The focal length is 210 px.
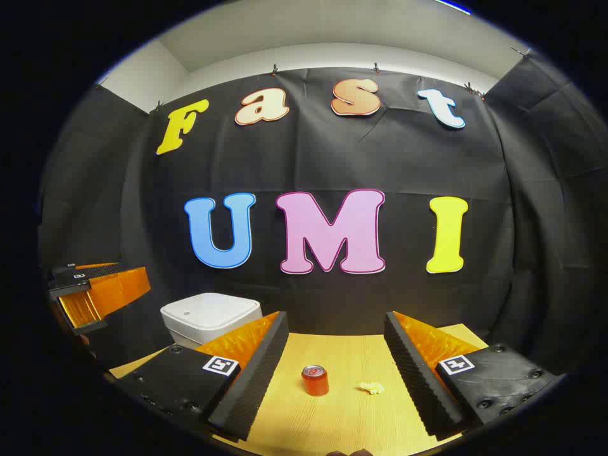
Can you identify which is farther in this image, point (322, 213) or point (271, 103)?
point (271, 103)

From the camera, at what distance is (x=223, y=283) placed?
0.705 m

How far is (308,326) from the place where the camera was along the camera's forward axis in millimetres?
683

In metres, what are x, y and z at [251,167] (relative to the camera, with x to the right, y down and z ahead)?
(-0.194, -0.248, 0.686)

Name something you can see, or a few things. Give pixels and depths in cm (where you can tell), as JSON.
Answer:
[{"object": "bin", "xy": [210, 316], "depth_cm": 33.9}, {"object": "can", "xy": [315, 380], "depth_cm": 33.1}, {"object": "worktop", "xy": [338, 354], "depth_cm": 54.4}, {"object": "paper", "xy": [372, 387]}]

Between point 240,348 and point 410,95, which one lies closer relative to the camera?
point 240,348

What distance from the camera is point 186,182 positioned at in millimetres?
710

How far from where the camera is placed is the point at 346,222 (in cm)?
61.2

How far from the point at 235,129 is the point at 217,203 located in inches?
14.11

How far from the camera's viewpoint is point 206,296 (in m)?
0.463

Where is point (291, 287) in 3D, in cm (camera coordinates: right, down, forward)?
(-4.8, 22.7, 65.9)

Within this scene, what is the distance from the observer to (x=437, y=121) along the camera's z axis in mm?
573

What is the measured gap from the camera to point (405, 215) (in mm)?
584

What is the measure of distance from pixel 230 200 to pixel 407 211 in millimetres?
606

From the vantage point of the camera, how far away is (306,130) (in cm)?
65.4

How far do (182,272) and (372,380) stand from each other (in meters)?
0.815

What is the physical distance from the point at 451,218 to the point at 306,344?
729 mm
